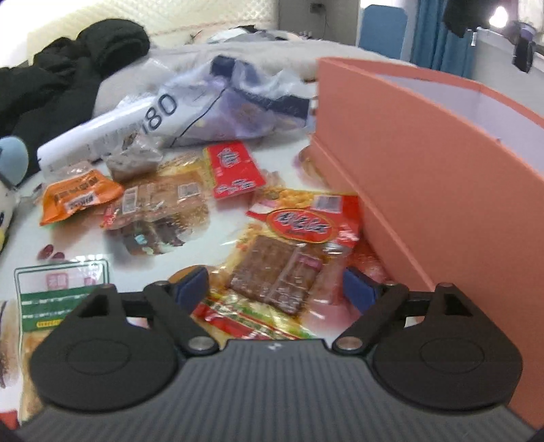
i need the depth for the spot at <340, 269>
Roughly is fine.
18cm.

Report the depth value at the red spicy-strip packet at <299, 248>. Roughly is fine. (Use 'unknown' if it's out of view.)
19cm.

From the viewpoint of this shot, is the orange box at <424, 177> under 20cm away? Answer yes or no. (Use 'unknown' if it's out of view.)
Yes.

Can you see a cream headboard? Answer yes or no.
No.

